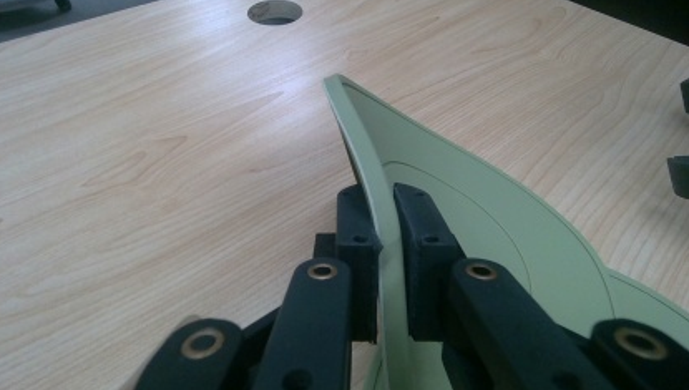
Camera-to-spot at pixel 58,73 range? -> 258 millimetres.
What distance separates the spot at pixel 565,47 from the spot at pixel 465,112? -> 136 millimetres.
The spot at pixel 77,367: more than 100 millimetres from the lens or not? Yes or no? -> Yes.
